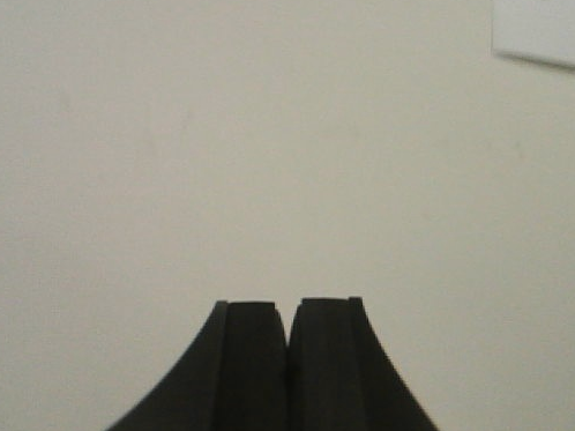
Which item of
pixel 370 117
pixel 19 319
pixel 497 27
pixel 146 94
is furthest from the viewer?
pixel 497 27

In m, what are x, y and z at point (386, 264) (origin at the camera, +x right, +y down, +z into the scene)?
(0.154, 0.076, 0.893)

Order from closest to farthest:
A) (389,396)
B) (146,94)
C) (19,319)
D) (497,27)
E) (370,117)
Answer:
(389,396), (19,319), (146,94), (370,117), (497,27)

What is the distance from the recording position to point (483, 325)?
0.922 metres

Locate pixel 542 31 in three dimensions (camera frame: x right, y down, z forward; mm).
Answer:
(455, -329, 1016)

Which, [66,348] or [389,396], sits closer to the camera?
[389,396]

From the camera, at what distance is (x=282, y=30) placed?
88.4 cm

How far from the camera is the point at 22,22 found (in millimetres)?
792

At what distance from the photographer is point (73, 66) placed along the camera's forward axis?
0.805 m

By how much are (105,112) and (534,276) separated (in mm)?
729

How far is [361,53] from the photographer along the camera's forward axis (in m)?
0.917

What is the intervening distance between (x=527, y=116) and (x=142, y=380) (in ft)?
2.478

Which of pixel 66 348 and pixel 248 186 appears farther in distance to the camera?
pixel 248 186

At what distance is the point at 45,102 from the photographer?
0.794 meters

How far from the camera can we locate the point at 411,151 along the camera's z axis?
3.031ft

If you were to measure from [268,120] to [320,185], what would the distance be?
128mm

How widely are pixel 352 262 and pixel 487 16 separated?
50.1cm

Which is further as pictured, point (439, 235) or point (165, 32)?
point (439, 235)

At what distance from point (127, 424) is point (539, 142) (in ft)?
3.371

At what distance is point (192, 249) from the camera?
822 mm

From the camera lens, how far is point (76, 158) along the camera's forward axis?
797 mm

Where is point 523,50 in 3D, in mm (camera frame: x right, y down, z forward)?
(416, -291, 1002)

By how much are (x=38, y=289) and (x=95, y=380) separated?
0.470ft
